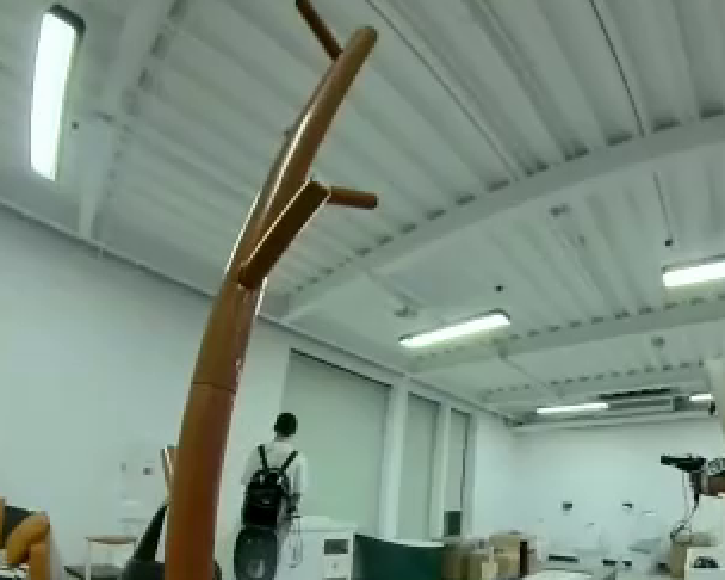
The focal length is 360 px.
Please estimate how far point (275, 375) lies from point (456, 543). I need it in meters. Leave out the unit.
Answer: 3.48
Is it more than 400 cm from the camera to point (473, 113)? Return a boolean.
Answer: false
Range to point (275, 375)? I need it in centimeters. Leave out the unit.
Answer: 434
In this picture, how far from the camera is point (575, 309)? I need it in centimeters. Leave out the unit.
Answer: 333
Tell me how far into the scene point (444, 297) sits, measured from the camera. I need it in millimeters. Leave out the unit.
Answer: 3732
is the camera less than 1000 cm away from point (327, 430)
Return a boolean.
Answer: true
